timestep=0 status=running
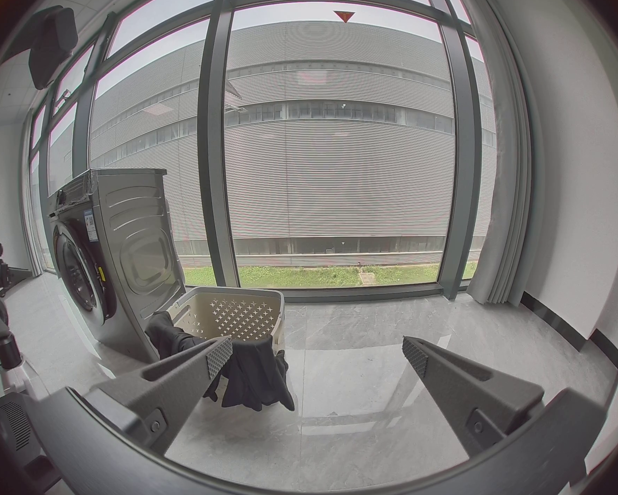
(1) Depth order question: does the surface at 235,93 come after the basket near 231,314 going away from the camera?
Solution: yep
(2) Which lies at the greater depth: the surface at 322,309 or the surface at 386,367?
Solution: the surface at 322,309
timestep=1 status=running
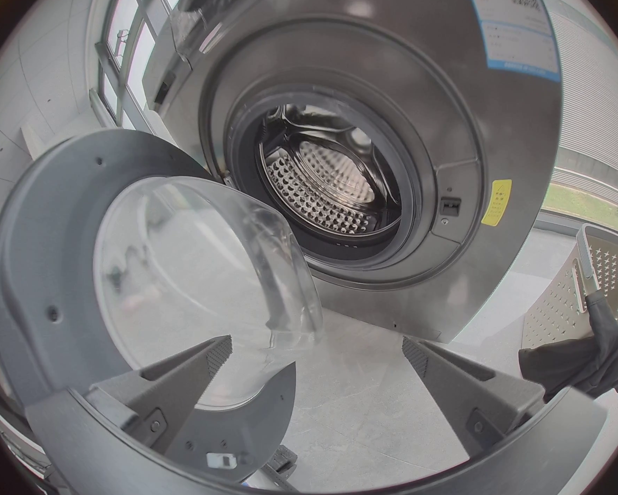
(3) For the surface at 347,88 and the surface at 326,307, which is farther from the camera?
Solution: the surface at 326,307
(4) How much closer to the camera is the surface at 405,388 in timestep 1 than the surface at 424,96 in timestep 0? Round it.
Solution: 38cm
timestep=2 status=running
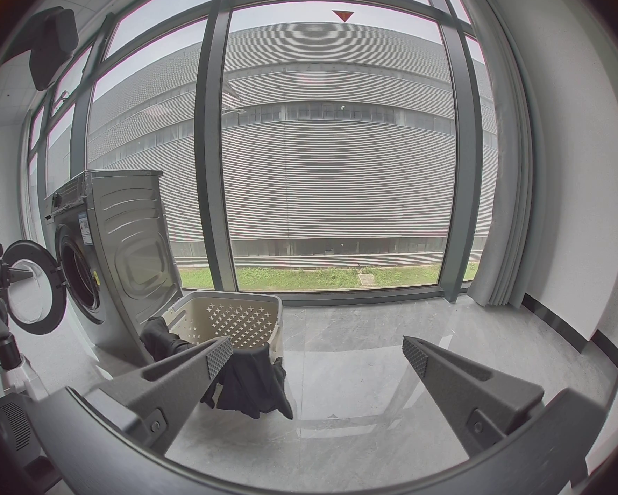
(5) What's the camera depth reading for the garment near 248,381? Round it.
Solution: roughly 36cm
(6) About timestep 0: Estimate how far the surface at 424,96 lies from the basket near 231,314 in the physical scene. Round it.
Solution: roughly 153cm
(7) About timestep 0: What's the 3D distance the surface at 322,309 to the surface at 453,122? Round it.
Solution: roughly 145cm
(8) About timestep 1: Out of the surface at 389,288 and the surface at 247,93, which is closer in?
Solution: the surface at 247,93
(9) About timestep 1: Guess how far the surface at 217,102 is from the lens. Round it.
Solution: roughly 20cm
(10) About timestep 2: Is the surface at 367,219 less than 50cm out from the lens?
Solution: nope
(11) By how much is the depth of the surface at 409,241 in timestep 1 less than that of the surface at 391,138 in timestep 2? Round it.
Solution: 63cm
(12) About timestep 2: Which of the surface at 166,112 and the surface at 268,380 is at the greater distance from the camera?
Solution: the surface at 166,112
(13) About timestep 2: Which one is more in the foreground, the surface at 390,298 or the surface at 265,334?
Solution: the surface at 265,334
